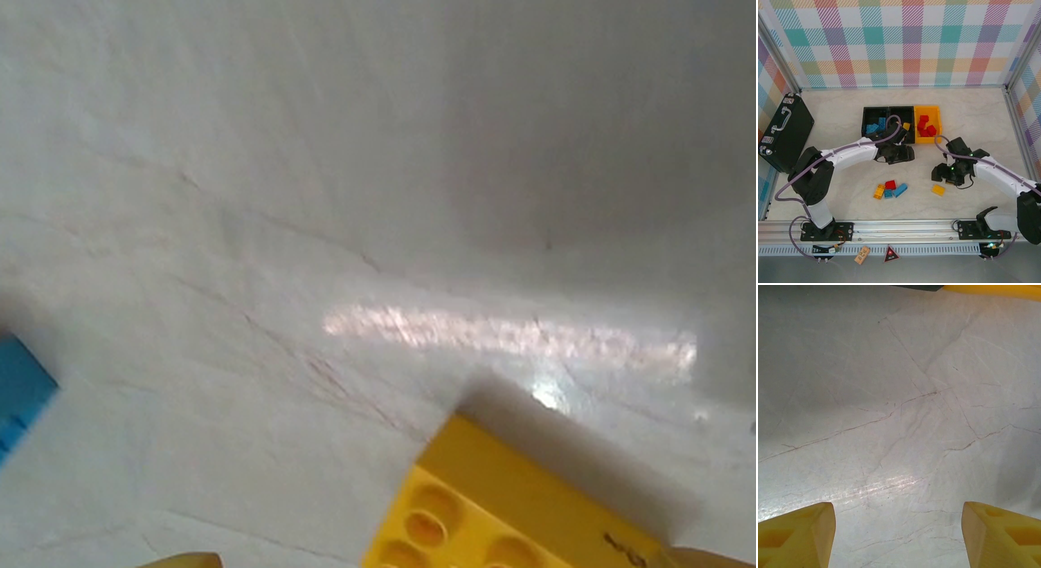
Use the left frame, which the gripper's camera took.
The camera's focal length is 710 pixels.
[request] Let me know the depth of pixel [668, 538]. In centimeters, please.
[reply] 12.4 centimeters.
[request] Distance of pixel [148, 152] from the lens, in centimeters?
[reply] 15.1 centimeters from the camera.
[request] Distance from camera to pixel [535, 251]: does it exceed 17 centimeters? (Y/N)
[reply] N
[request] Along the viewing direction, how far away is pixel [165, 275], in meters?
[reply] Pixel [165, 275] sits about 0.161 meters away.
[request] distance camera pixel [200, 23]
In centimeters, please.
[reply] It's 13.4 centimeters away.
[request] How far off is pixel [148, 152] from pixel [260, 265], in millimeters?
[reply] Close to 33 millimeters.
